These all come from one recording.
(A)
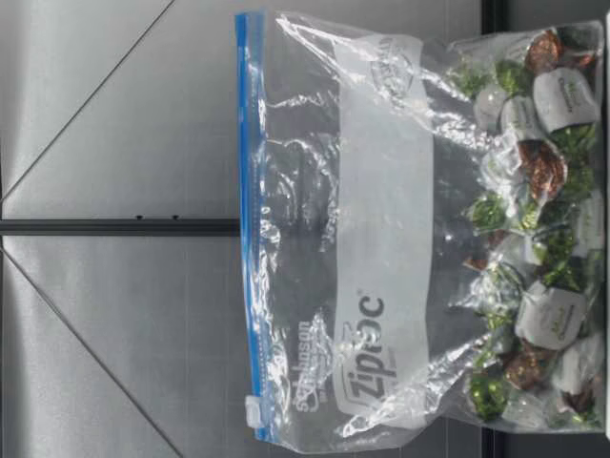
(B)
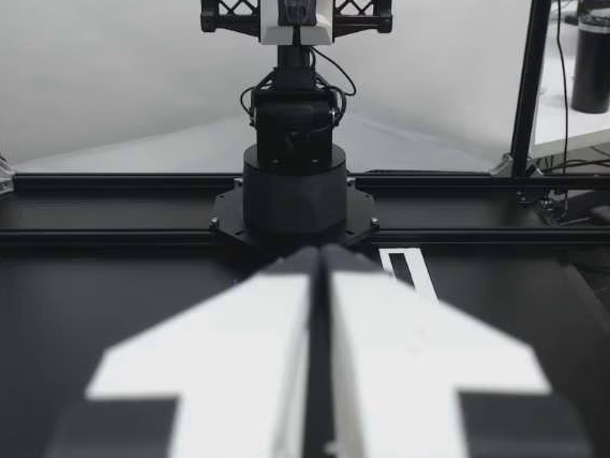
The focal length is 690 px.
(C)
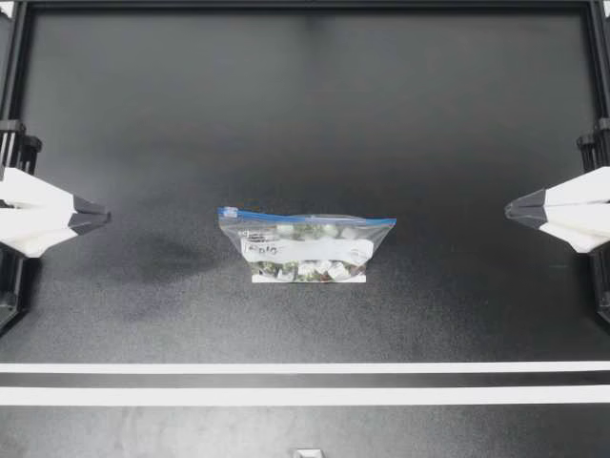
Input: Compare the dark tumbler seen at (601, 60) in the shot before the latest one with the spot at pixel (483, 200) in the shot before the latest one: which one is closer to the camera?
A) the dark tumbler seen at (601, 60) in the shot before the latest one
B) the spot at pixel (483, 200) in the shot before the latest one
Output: B
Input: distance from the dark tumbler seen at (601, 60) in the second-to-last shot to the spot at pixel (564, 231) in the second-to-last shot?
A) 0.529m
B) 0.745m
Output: A
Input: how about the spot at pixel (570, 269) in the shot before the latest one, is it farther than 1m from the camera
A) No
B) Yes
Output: A
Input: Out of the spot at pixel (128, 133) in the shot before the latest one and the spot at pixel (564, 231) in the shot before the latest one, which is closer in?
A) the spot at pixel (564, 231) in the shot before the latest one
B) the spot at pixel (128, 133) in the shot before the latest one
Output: A
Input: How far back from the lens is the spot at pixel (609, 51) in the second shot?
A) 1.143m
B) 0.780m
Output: A
